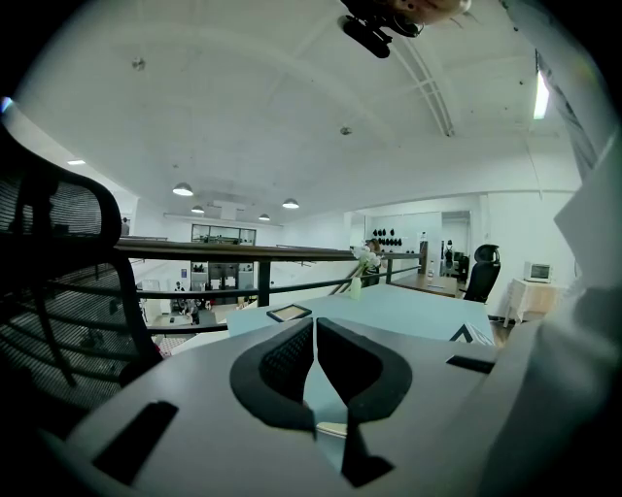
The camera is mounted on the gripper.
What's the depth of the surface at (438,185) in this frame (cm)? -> 238.1
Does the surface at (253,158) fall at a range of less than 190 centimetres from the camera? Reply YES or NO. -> NO
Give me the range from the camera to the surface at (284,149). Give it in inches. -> 117.0
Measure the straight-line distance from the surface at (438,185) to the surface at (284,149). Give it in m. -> 3.496
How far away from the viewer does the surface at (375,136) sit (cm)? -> 247.5
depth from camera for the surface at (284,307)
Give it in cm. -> 60.5
